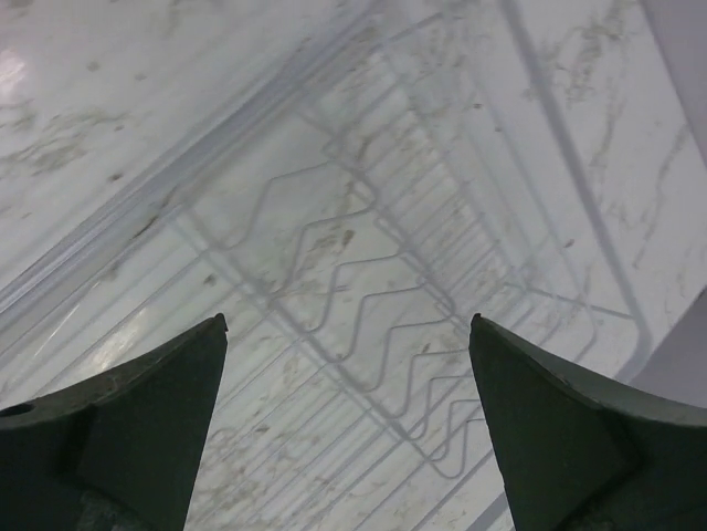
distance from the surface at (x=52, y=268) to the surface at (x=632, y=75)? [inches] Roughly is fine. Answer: 19 inches.
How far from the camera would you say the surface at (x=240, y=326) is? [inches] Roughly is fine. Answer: 12 inches.
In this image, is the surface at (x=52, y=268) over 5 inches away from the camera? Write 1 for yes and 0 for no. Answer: 1
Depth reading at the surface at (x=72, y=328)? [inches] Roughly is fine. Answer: 10 inches.
